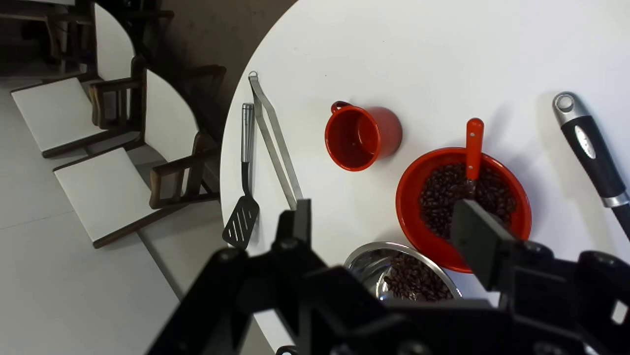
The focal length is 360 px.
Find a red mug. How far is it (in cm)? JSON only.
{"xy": [364, 129], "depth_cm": 57.9}
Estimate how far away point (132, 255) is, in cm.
158.7
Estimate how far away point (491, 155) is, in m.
0.471
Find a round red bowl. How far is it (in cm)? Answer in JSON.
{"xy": [431, 245], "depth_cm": 53.3}
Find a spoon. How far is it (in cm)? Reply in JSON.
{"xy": [475, 124], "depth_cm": 40.8}
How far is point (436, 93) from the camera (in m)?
0.499
